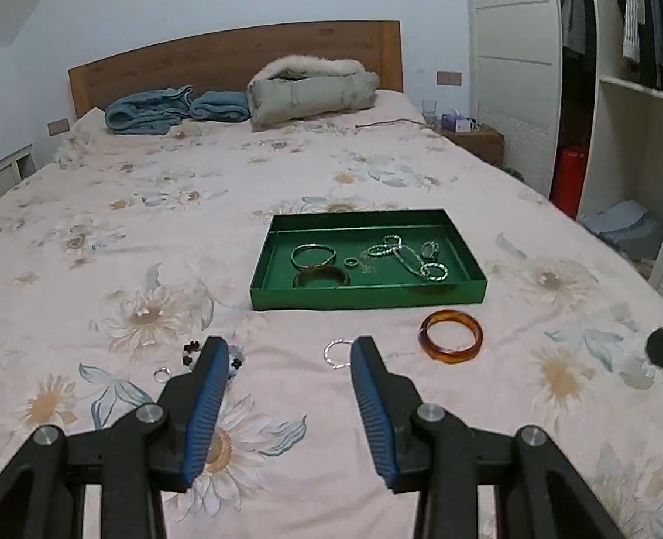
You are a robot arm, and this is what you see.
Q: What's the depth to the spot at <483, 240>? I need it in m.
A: 0.562m
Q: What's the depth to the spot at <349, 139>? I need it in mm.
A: 1187mm
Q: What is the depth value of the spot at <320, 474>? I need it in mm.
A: 263mm
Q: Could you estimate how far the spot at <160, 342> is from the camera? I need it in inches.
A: 15.2in
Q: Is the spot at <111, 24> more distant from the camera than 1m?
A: yes
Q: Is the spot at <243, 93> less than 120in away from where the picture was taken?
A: yes
